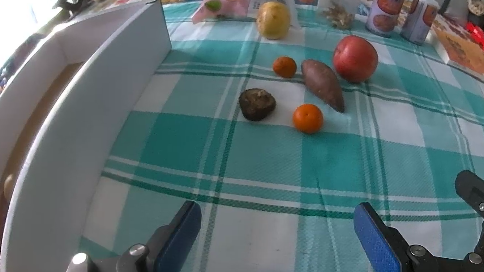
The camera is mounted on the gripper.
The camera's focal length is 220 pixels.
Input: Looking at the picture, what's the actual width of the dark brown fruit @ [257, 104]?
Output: Maybe 4.0 cm.
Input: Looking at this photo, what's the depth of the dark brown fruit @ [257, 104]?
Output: Close to 24.2 cm.
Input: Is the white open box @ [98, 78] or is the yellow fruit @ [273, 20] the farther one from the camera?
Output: I think the yellow fruit.
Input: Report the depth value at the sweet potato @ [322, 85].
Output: 26.1 cm.
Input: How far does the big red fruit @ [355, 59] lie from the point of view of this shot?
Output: That's 26.3 cm.
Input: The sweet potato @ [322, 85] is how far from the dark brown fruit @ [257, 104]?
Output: Roughly 8.4 cm.
